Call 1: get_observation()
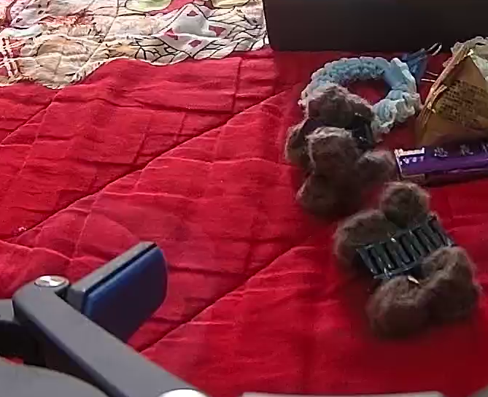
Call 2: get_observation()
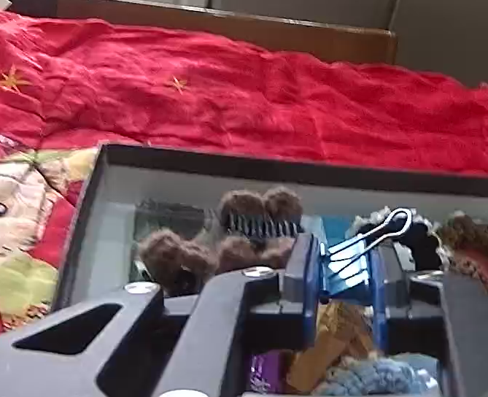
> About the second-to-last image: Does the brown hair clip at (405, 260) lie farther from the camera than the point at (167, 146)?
No.
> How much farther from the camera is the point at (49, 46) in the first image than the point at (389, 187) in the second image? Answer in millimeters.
58 mm.
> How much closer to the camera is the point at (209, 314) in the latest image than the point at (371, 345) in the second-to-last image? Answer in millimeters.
104 mm.
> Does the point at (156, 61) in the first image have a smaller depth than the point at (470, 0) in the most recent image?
Yes.
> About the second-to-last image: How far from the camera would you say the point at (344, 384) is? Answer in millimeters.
About 189 mm.
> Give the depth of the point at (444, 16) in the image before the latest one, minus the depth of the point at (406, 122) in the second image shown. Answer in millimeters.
-154 mm.
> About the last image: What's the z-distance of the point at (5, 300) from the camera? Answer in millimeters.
About 237 mm.
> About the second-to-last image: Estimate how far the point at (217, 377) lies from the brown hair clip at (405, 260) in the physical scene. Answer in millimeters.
About 84 mm.
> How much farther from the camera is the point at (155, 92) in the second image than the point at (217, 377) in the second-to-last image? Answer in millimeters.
205 mm.
